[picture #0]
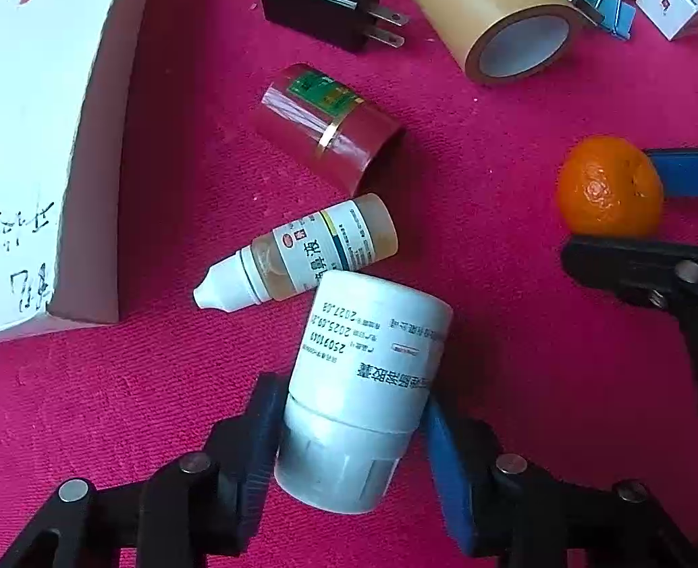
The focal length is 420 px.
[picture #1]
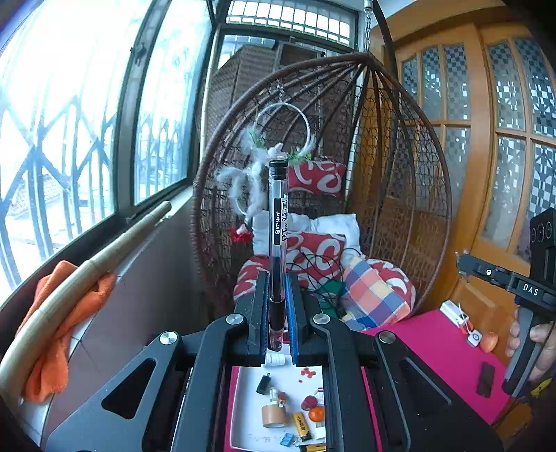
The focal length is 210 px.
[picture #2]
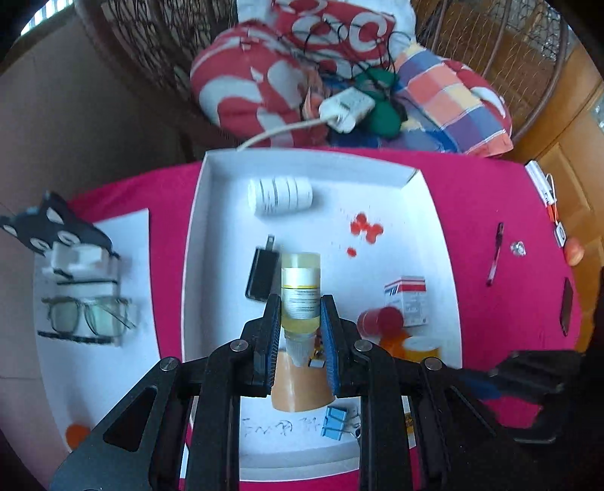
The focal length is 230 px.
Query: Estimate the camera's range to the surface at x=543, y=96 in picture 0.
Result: 14.2 cm
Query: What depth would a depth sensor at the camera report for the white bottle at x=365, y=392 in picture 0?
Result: 8.8 cm
